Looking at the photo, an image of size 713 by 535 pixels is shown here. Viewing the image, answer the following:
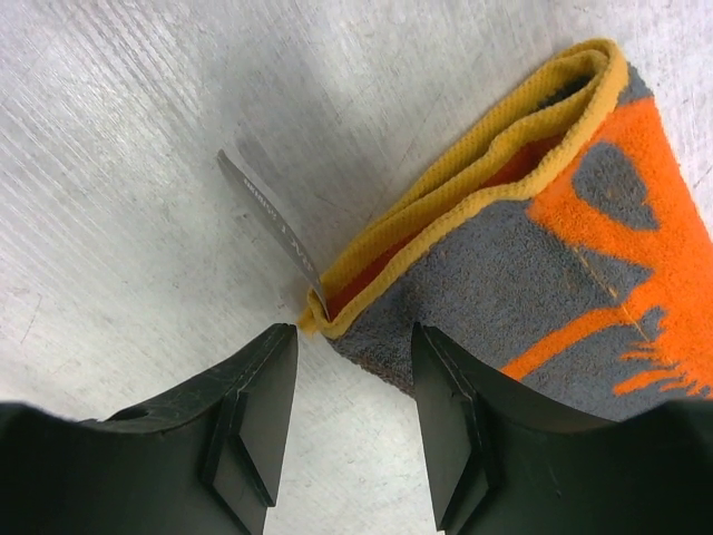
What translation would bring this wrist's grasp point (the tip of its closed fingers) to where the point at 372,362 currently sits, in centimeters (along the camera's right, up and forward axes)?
(1.0, -1.6, 0.8)

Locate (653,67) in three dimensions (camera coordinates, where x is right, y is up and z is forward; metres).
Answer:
(0.092, 0.061, 0.133)

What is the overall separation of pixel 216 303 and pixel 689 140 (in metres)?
0.173

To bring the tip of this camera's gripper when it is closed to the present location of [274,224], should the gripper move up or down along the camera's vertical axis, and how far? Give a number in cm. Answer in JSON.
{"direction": "up", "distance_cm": 3.2}

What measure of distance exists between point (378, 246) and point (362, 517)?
0.586ft

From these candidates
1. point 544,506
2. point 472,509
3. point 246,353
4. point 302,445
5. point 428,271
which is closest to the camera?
point 544,506

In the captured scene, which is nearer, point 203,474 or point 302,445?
point 203,474

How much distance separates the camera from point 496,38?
12.3 cm

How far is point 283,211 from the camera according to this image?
14.1 cm

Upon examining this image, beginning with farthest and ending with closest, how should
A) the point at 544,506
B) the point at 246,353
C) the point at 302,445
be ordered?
the point at 302,445 → the point at 246,353 → the point at 544,506

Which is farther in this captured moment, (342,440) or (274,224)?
(342,440)

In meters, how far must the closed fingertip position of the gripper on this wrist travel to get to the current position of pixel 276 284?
0.028

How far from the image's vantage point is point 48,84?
11.3 centimetres

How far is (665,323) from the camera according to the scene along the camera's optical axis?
6.56 inches

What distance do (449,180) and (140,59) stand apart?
0.092 m

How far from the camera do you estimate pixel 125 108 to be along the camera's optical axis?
119 mm

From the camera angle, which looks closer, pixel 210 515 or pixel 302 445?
pixel 210 515

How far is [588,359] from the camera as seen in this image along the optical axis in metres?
0.177

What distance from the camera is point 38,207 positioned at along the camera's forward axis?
0.424 feet

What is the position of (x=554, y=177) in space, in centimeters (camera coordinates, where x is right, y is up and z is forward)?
(5.4, 2.4, 11.9)

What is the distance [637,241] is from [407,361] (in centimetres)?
8.8

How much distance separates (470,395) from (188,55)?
10.8cm

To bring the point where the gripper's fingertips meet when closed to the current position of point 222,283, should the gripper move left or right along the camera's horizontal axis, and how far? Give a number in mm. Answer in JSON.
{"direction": "left", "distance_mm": 43}

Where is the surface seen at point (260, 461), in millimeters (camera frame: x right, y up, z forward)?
(-21, -43, 96)

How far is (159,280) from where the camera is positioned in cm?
14.8

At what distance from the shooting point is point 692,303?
0.536 ft

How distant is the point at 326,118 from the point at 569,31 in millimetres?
74
